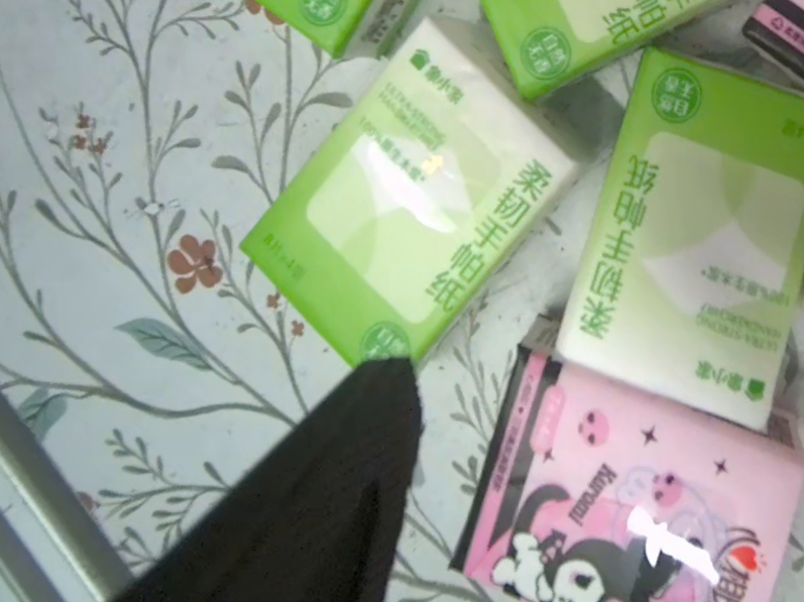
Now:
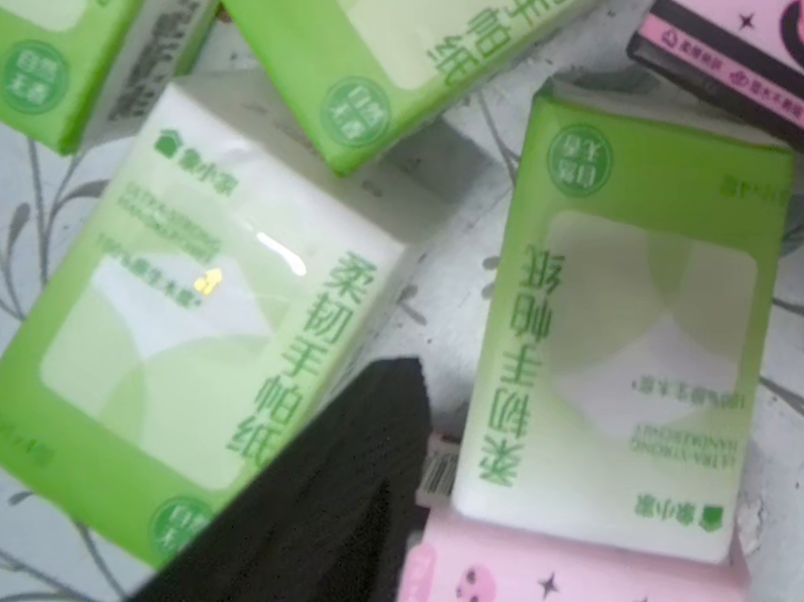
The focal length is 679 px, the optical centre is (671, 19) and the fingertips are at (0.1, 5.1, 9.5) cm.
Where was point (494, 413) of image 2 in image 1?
[595, 280]
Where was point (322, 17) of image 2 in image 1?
out of view
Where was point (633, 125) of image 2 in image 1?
[720, 75]
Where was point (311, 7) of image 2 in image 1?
out of view
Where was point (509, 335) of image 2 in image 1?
[612, 221]
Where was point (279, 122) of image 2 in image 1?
[491, 59]
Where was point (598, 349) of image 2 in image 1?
[678, 241]
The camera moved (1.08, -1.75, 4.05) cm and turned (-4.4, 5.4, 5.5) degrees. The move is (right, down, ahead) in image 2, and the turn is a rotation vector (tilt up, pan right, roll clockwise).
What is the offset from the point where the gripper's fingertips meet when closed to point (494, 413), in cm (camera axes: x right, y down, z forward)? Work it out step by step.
In image 1: (595, 280)
Lens distortion: small
Corrected for the turn = (595, 280) rotated by (4.4, -5.4, -5.5) degrees = (555, 234)
Disparity in y = 234 - 413 = -179 px
Pixels from centre = 234 - 19 = 215 px
Depth = (focal length × move down - pixels from centre × move ahead) / disparity = (679 × (-1.75) - 215 × 4.05) / (-179) = (-1188.25 - 870.75) / (-179) = -2059 / (-179) = 11.5 cm
Right of the camera ≈ -3.0 cm
Down from the camera ≈ 6.2 cm
Offset = (right, down, depth) - fingertips = (-3.0, 6.2, 11.5) - (0.1, 5.1, 9.5) = (-3.1, 1.1, 2.0) cm
Between the fingers? no
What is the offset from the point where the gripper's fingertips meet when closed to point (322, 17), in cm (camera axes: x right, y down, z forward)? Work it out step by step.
In image 1: out of view, so can't triangulate
Estimated depth ≈ 12.4 cm
Right of the camera = (x - centre x) × depth / focal length = (322 - 671) × 12.4 / 679 = -6.4 cm
Down from the camera = (y - centre y) × depth / focal length = (17 - 19) × 12.4 / 679 = 0.0 cm
Offset = (right, down, depth) - fingertips = (-6.4, 0.0, 12.4) - (0.1, 5.1, 9.5) = (-6.5, -5.1, 2.9) cm
Between the fingers? no
